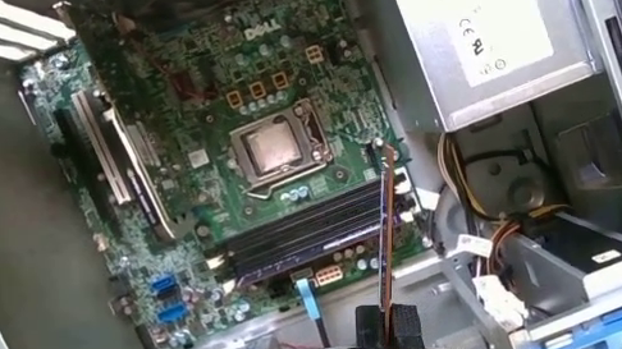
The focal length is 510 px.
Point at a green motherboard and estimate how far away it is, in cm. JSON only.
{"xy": [250, 113], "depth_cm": 37.8}
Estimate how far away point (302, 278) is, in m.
0.386
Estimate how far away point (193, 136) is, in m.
0.382
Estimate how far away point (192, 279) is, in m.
0.393
